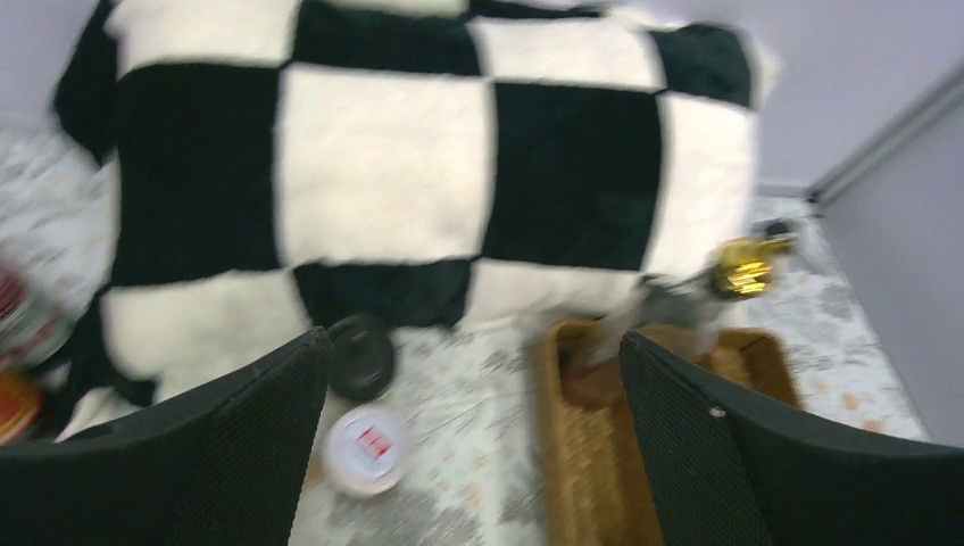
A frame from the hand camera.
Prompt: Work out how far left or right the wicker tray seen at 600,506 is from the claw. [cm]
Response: 11 cm to the right

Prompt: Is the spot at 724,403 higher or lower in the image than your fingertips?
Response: lower

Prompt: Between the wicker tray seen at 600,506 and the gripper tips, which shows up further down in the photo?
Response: the wicker tray seen at 600,506

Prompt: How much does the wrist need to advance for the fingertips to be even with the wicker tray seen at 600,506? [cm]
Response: approximately 4 cm

